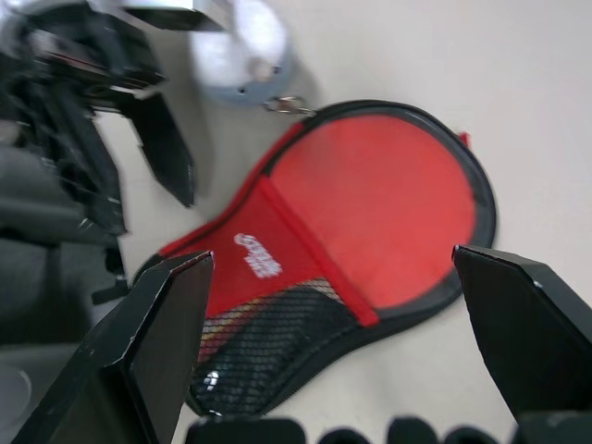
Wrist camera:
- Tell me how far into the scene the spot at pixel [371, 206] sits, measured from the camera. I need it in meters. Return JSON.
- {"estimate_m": 0.265}
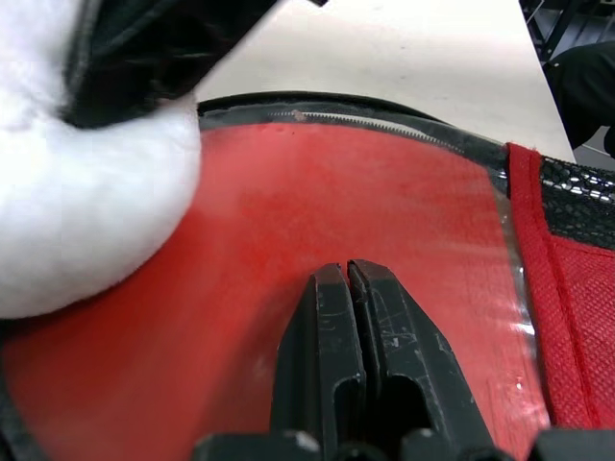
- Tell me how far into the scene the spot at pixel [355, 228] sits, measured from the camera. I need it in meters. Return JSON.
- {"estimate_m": 0.119}
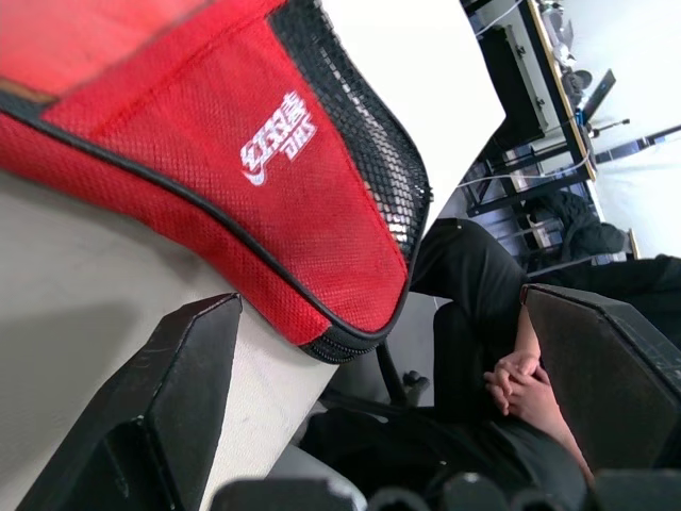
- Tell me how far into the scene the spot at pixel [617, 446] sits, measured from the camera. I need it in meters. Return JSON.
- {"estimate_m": 0.070}
